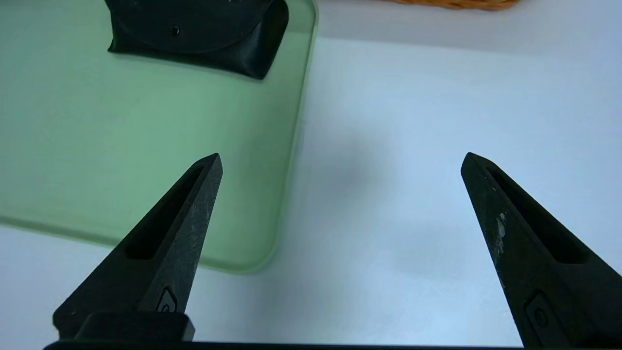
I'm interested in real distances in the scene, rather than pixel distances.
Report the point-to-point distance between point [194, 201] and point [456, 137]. Best guess: 0.241 m.
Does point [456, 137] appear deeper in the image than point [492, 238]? yes
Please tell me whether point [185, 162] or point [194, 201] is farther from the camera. Point [185, 162] is the more distant one.
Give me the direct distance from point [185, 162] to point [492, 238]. They're about 0.265 m apart.
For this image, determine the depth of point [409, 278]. About 0.255 m from the camera.
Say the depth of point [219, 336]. 0.265 m or so.
